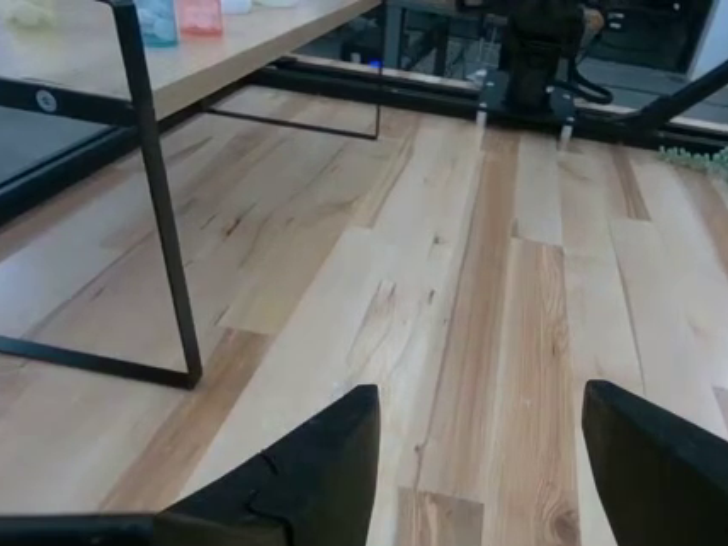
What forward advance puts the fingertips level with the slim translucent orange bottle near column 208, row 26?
0.229 meters
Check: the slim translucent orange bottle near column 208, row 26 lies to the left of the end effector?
Yes
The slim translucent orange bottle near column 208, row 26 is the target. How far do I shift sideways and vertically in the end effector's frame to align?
Left by 0.130 meters and up by 0.099 meters
